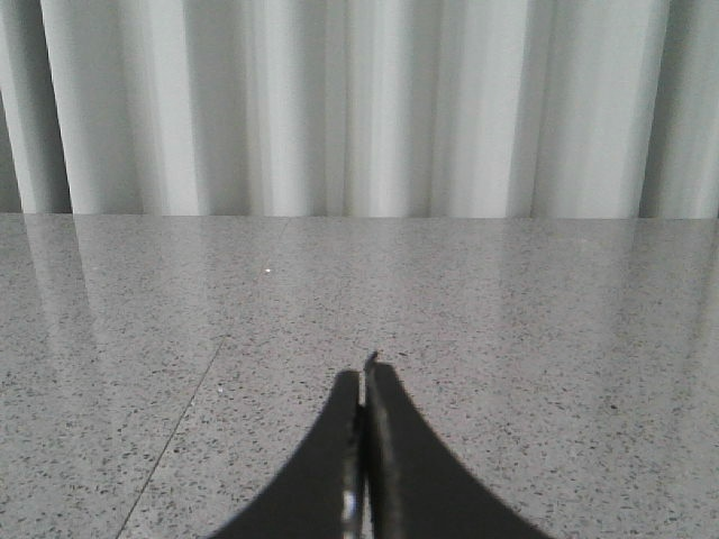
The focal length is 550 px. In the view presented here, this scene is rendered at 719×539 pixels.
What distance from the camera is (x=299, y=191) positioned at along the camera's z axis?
70.7 cm

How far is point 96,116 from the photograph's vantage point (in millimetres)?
681

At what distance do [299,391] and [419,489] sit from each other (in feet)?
0.858

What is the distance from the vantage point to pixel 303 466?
7.8 centimetres

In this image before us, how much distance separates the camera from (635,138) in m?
0.684

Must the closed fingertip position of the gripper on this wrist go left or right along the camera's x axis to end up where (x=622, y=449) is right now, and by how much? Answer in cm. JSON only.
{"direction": "right", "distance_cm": 12.9}

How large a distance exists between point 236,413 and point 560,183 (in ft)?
1.878

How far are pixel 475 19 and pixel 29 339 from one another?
559mm

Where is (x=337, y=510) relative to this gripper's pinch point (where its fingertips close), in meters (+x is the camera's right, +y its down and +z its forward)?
(-0.005, -0.002, -0.050)

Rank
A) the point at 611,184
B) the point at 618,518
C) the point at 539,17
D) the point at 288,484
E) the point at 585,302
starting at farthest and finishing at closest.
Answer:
the point at 611,184
the point at 539,17
the point at 585,302
the point at 618,518
the point at 288,484

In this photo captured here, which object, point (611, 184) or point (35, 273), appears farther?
point (611, 184)

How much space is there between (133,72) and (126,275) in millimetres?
305

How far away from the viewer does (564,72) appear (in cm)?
68.1

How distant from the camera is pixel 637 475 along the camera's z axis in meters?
0.259

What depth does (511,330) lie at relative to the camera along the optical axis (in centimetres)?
40.0

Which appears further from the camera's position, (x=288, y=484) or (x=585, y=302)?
(x=585, y=302)

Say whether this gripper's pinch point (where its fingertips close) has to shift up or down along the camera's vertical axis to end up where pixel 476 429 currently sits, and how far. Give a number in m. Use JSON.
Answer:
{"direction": "down", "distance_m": 0.058}

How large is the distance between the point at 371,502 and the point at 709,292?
479 millimetres

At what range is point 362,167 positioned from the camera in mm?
709

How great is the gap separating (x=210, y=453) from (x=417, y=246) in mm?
363

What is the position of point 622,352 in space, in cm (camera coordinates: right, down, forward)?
(17.8, 6.4, 37.2)

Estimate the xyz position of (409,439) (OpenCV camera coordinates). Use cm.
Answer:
(0.8, 2.8, 8.4)

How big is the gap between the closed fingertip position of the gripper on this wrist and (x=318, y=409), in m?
0.199

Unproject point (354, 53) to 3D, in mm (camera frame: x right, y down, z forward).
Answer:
(-2, -242, 661)

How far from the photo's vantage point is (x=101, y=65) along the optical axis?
668mm

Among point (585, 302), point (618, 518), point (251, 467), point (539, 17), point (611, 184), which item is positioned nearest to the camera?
point (618, 518)

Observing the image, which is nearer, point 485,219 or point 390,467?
point 390,467
